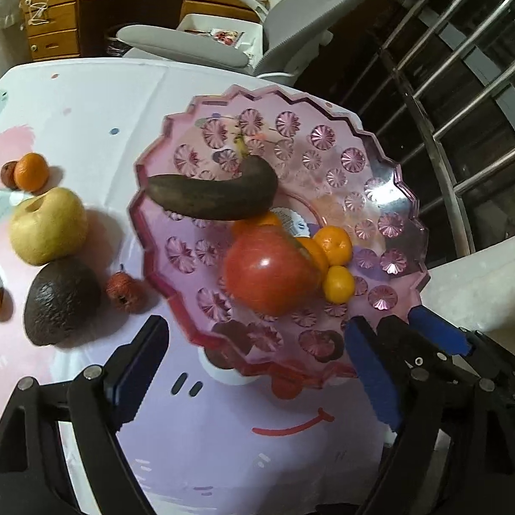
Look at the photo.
How far would I have to move to get from the pink plastic fruit plate seen at [391, 201] to the yellow pear seen at [47, 226] in a straight line in cm? The segment joining the pink plastic fruit plate and the yellow pear has a length of 32.4 cm.
The grey chair seen at [187, 48] from the dark avocado seen at [62, 301], distance in cm? Between the grey chair and the dark avocado, the distance is 39.2 cm.
I'm trying to tell which is farther from the camera, the pink cartoon cloth or the dark avocado. Of the pink cartoon cloth and the dark avocado, the more distant from the viewpoint is the pink cartoon cloth.
What gripper opening do I need for the red apple in cm? To fit around the red apple, the fingers should spread 6.4 cm.
